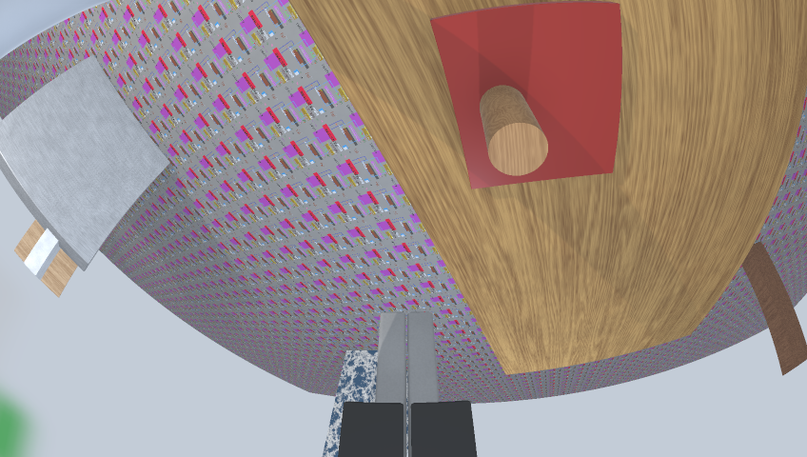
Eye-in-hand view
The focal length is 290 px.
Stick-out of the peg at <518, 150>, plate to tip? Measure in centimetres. 6.9 centimetres.
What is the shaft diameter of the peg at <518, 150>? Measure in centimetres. 3.8 centimetres.
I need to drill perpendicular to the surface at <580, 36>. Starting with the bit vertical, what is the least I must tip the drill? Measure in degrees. 0°.
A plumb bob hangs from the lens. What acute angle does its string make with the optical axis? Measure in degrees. 47°.
